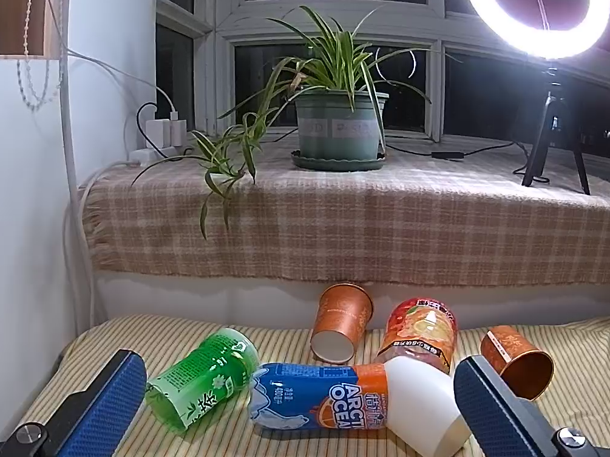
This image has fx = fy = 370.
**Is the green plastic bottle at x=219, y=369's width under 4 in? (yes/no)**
yes

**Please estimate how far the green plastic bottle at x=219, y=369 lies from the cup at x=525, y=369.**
distance from the green plastic bottle at x=219, y=369 to the cup at x=525, y=369 is roughly 33.1 cm

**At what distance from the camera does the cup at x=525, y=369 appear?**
The estimated depth of the cup at x=525, y=369 from the camera is 34.4 cm.

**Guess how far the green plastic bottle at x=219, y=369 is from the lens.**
From where the picture was taken, the green plastic bottle at x=219, y=369 is about 34.2 cm away.

